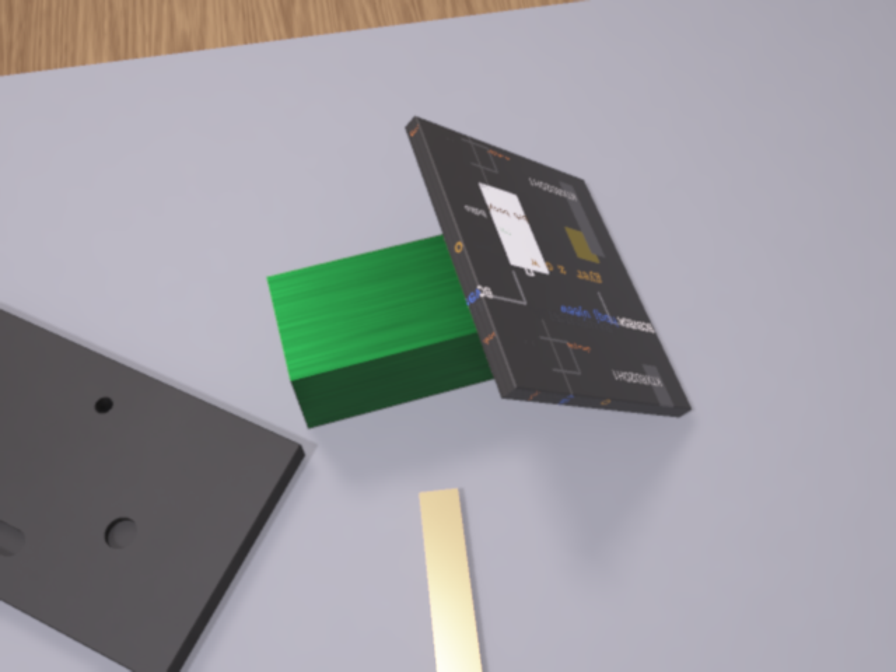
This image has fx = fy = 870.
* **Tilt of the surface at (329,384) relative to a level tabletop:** 90°
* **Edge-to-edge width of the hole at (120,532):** 0.011 m
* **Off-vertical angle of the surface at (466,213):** 50°
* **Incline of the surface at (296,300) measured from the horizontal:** 0°
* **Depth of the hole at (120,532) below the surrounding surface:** 0.004 m
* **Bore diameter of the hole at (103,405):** 0.007 m
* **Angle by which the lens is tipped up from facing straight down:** 29°
